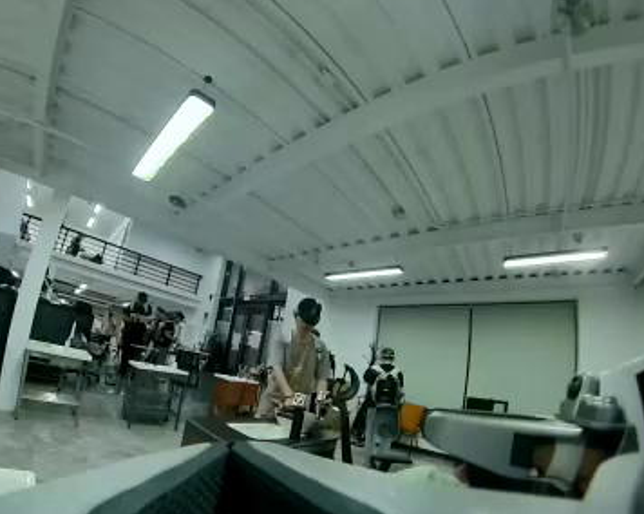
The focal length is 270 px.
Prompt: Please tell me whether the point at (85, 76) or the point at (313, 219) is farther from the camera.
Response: the point at (313, 219)

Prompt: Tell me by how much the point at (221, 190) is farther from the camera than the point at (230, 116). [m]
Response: 0.77 meters

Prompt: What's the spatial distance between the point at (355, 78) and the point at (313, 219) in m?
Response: 1.92 meters

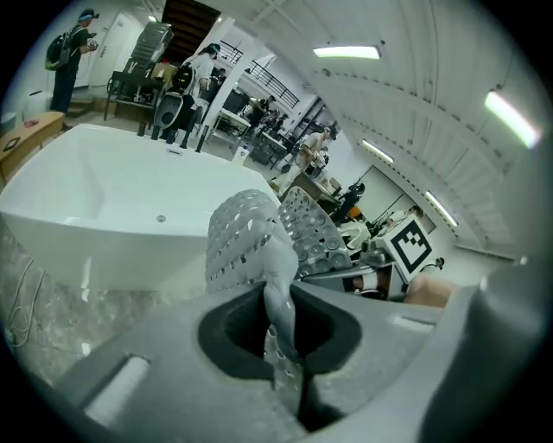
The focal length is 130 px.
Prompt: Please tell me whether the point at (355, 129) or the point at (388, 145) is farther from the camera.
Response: the point at (355, 129)

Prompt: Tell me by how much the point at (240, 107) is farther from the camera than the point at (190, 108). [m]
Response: 0.94 meters

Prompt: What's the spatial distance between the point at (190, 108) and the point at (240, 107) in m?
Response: 1.37 meters

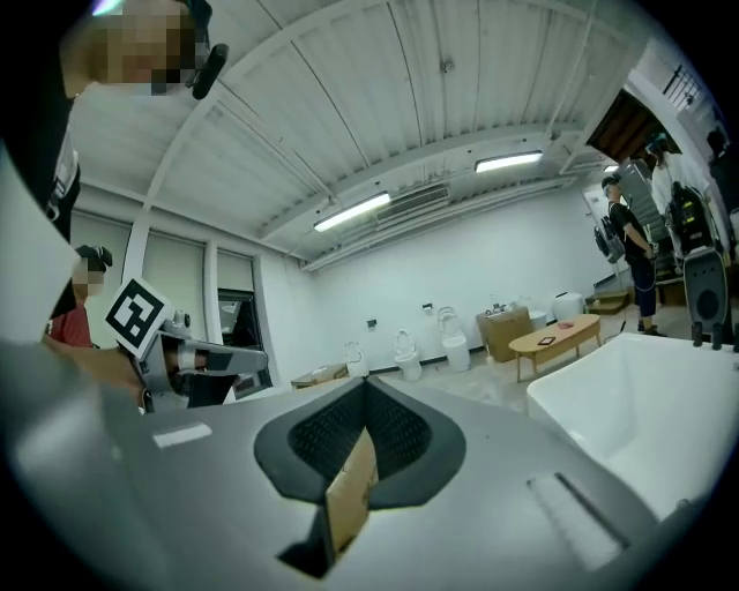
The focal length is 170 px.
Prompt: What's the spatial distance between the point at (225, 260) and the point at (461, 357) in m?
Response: 3.76 meters

